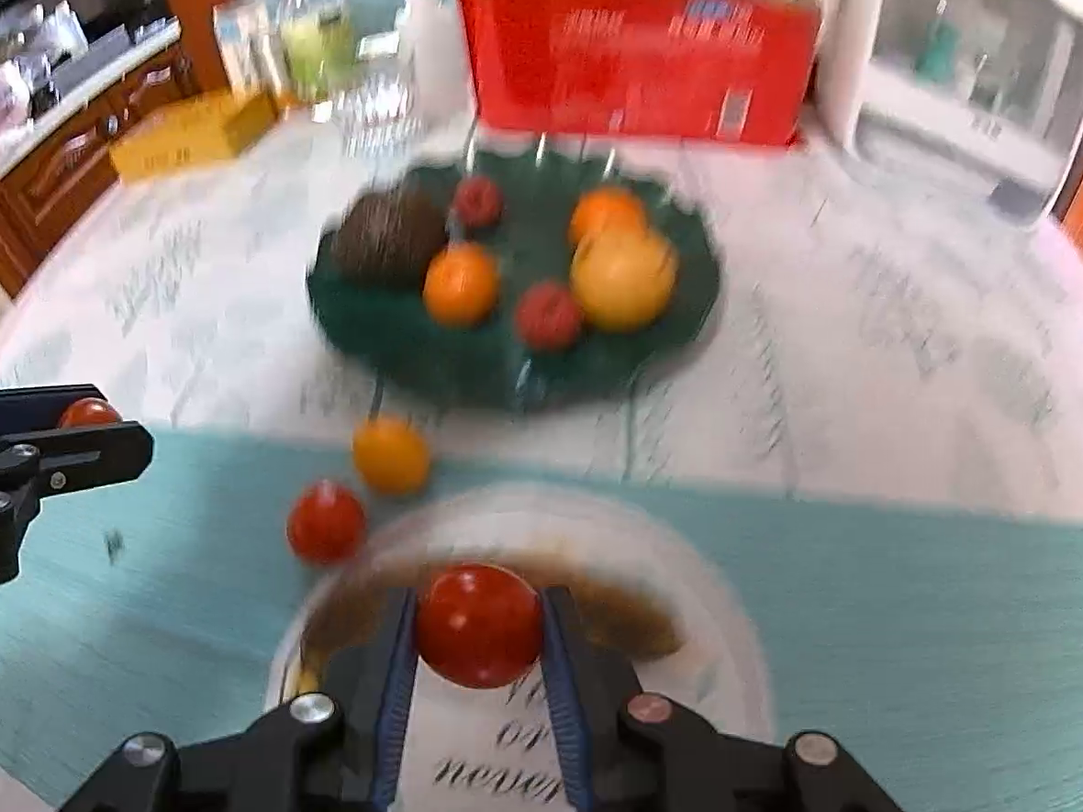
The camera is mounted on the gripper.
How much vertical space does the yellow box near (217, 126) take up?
4.7 cm
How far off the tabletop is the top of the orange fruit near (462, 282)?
4.0 cm
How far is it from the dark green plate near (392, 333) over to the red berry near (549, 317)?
8.7 cm
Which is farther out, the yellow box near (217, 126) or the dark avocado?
the yellow box
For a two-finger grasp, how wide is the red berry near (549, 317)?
3.3 cm
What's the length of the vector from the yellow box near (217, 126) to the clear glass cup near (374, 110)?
18.0 cm
